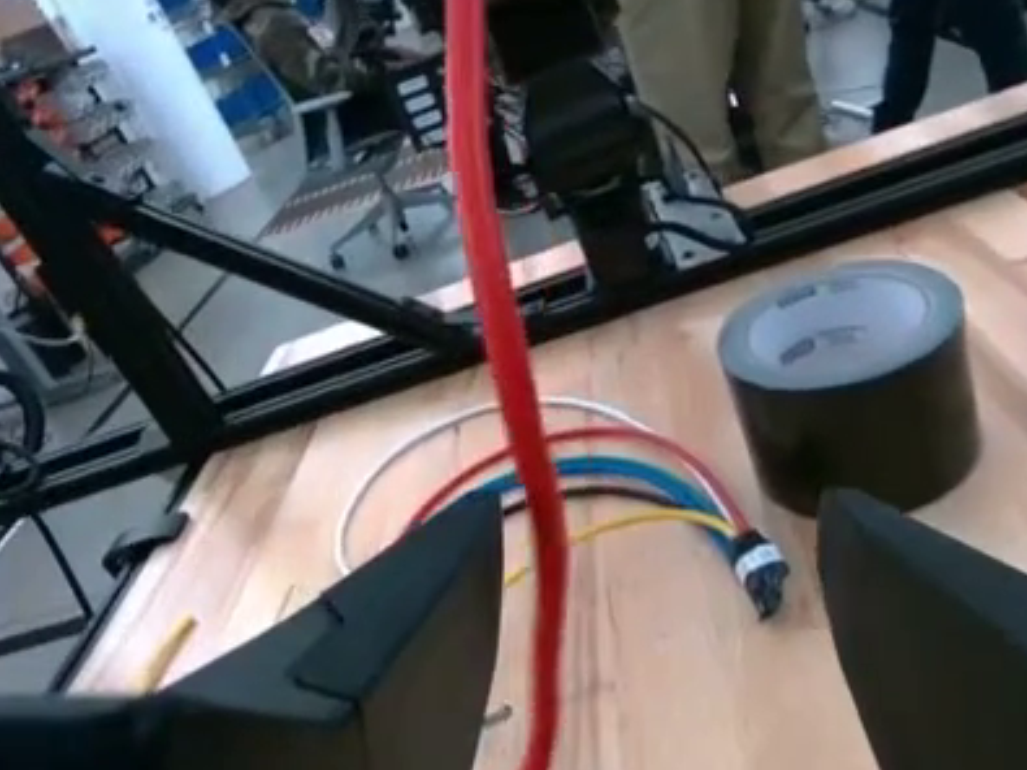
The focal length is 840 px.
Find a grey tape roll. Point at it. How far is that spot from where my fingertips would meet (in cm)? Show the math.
Where the fingertips would meet: pixel (666, 525), depth ~ 10.9 cm
Grey tape roll: pixel (843, 362), depth ~ 34.8 cm
Forward = object depth - fingertip depth = 34.8 - 10.9 = 23.9 cm
Right of the fingertips ~ 9.7 cm
Down from the fingertips ~ -2.7 cm
Straight-line distance = sqrt(forward**2 + right**2 + down**2) = sqrt(23.9**2 + 9.7**2 + (-2.7)**2) = 25.9 cm
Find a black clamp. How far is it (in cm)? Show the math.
Position in the image: (146, 537)
Edge pixels: (103, 566), (183, 513)
Size in the image = sqrt((183 - 103)**2 + (566 - 513)**2) = 96 px
Physical size ~ 6.5 cm
Depth = focal length * physical size / size in the image = 840 * 6.5 / 96 = 56.9 cm
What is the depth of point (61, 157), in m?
0.558
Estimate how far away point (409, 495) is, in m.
0.513
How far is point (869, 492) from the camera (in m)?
0.355
